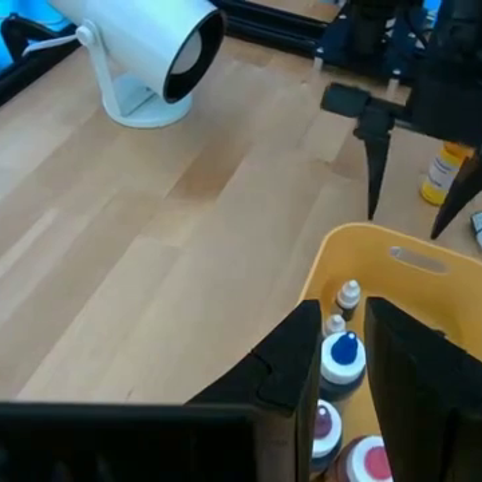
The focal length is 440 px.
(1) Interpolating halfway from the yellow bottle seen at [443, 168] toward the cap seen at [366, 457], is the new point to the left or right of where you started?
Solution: left
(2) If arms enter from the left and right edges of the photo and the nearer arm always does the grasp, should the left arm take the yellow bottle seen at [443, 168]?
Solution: no
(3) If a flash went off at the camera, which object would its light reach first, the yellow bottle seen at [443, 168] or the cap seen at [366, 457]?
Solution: the cap
